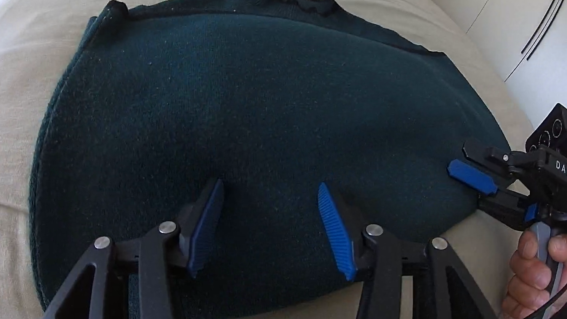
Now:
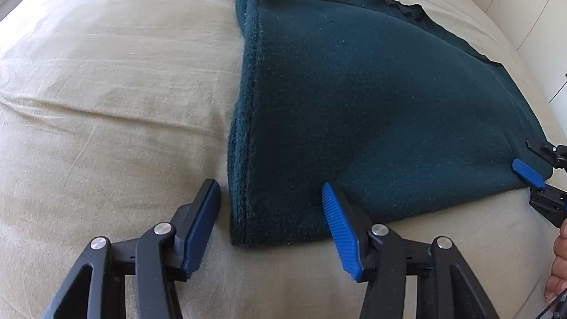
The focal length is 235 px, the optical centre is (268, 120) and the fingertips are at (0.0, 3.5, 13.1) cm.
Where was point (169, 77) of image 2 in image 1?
[4, 153]
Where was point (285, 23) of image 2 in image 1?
[104, 66]
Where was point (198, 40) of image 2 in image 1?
[30, 104]
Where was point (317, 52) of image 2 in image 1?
[123, 103]
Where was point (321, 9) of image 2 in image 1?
[169, 30]
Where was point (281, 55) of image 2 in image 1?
[76, 115]
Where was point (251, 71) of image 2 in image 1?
[41, 138]
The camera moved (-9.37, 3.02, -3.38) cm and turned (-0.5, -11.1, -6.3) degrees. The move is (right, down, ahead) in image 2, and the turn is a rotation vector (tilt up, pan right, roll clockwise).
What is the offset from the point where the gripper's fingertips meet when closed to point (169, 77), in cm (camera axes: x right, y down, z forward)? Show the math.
Match in image 1: (4, 153)
Lens distortion: too large to triangulate
Depth ≈ 13.9 cm
Right of the camera ≈ -6.3 cm
Down from the camera ≈ -2.8 cm
From the fingertips = (right, down, depth) - fingertips = (-6.3, -2.8, 13.9) - (0.0, 3.5, 13.1) = (-6.3, -6.3, 0.8) cm
Between the fingers? no
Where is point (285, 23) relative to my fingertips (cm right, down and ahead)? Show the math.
Match in image 1: (104, 66)
Lens distortion: too large to triangulate
Depth ≈ 17.8 cm
Right of the camera ≈ 1.4 cm
Down from the camera ≈ -7.9 cm
From the fingertips = (right, down, depth) - fingertips = (1.4, -7.9, 17.8) - (0.0, 3.5, 13.1) = (1.4, -11.4, 4.7) cm
Between the fingers? no
